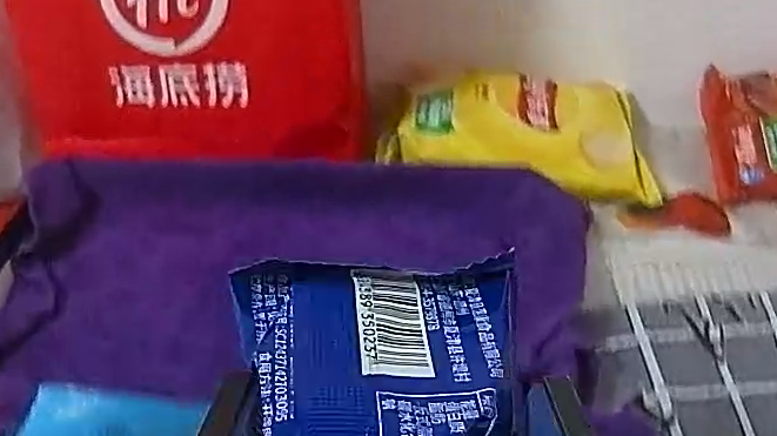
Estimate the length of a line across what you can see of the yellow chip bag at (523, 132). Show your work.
True size: about 16.4 cm
Edges: (401, 119), (638, 146)
Size in pixels = sqrt((638 - 401)^2 + (146 - 119)^2) = 239 px
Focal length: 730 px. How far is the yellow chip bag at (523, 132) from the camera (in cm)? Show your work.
Distance = focal length * true size / size in pixels = 730 * 16.4 / 239 = 50.1 cm
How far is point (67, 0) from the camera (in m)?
0.40
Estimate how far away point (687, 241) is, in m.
0.45
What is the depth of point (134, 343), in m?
0.37
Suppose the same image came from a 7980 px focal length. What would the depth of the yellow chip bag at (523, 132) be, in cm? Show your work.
Distance = focal length * true size / size in pixels = 7980 * 16.4 / 239 = 547.6 cm
